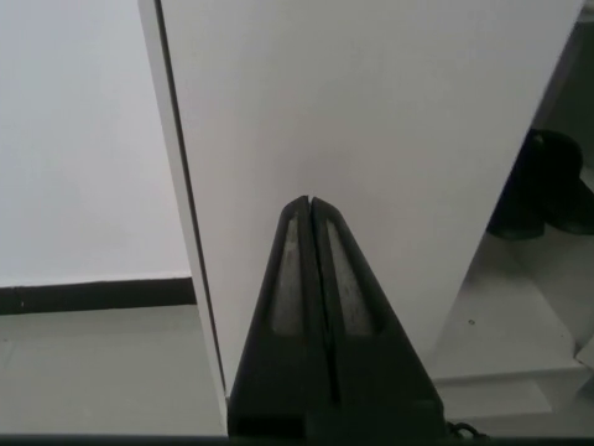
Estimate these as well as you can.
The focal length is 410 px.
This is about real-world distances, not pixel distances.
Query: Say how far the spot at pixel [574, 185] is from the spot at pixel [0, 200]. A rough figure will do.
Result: about 75 centimetres
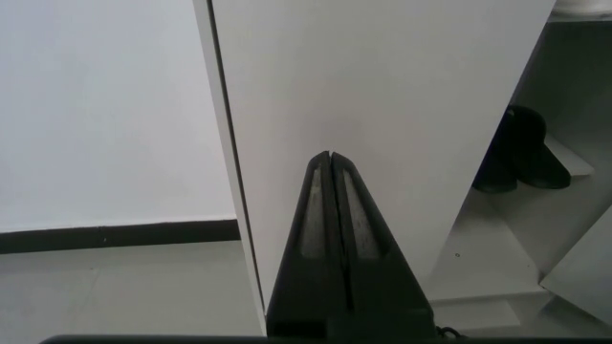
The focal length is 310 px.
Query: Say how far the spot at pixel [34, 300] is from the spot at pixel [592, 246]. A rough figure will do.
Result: about 99 centimetres
